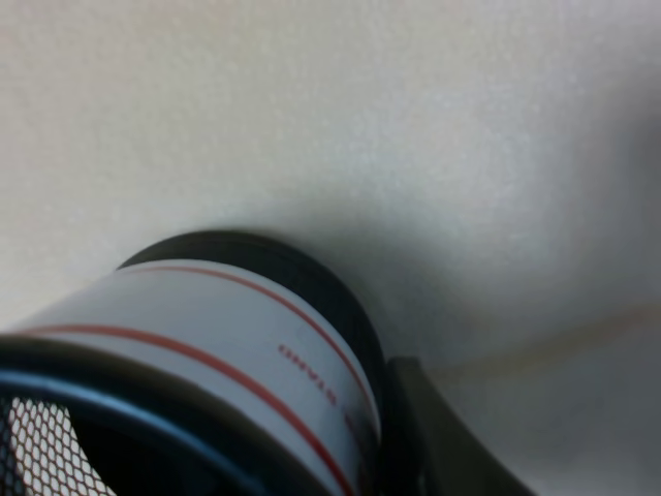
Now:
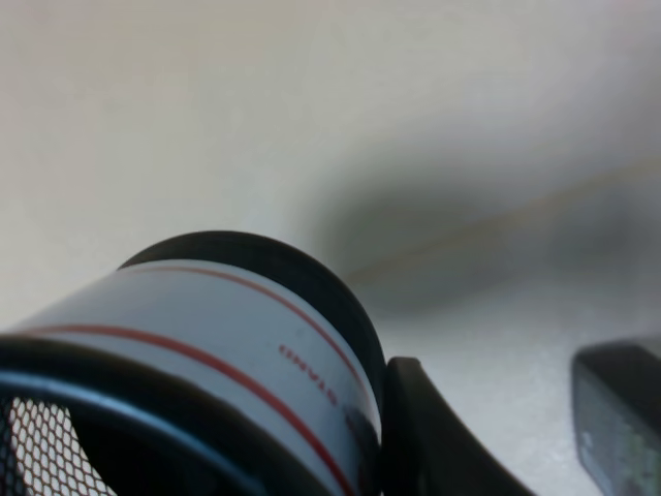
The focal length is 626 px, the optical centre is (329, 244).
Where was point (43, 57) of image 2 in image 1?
out of view
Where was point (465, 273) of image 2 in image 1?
out of view
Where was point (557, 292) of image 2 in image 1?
out of view
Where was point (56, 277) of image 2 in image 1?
[32, 310]
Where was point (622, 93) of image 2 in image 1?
out of view
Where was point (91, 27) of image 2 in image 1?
out of view
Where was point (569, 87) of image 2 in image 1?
out of view
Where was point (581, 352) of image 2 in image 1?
out of view
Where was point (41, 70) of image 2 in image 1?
out of view
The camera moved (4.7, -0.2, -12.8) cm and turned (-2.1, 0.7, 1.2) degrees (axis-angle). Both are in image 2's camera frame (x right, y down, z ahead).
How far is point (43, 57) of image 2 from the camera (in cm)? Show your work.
In image 1: out of view, so can't triangulate
Depth by eye ≈ 28.7 cm
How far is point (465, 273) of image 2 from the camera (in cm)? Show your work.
In image 1: out of view, so can't triangulate
Depth by eye ≈ 30.6 cm
